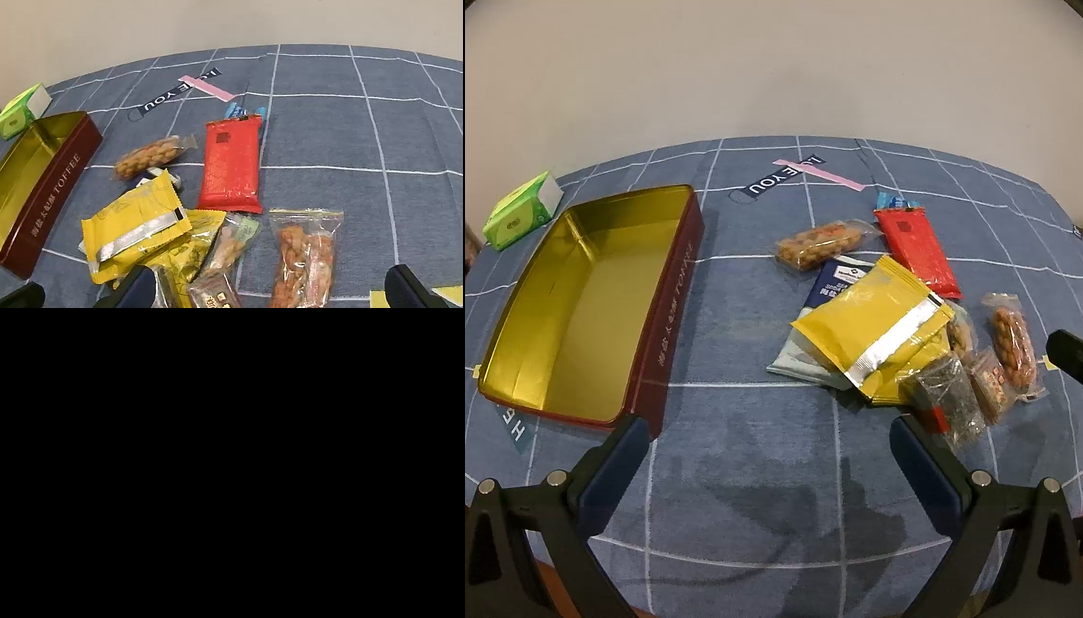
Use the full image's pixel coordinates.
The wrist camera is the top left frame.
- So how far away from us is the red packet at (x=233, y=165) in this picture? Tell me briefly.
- Roughly 25.2 cm from the viewpoint.
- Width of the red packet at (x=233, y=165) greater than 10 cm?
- No.
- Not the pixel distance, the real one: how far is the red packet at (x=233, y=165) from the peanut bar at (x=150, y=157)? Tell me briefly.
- Roughly 9.2 cm in a straight line.
